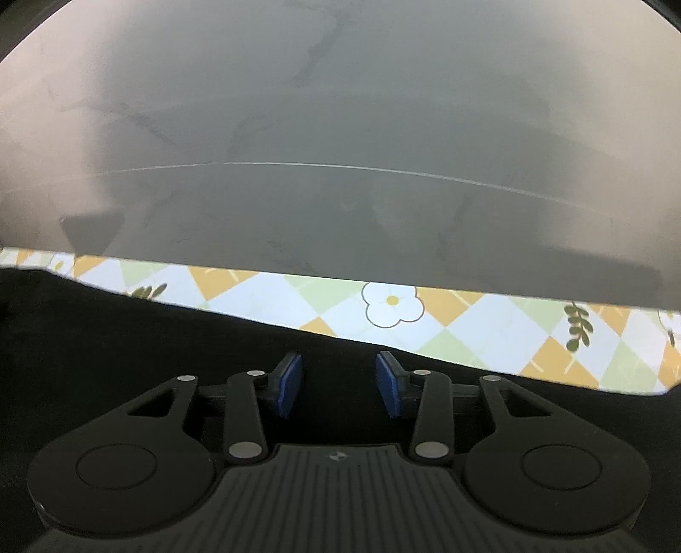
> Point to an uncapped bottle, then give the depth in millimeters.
Uncapped bottle not found
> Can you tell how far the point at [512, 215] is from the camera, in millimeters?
345
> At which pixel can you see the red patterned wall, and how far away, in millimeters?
Can't see any red patterned wall
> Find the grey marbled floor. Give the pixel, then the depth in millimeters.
[341, 128], 299 mm
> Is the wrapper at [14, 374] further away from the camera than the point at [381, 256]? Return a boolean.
Not in this picture
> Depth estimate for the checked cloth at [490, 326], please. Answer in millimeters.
178
